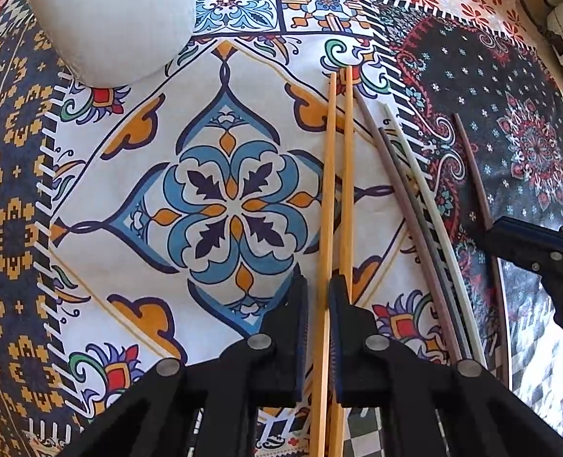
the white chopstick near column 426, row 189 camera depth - 14.4cm.
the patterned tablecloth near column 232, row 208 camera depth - 13.1cm.
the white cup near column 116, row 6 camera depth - 7.8cm.
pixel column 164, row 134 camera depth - 13.0cm.
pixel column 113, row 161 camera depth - 12.5cm.
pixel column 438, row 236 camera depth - 14.3cm.
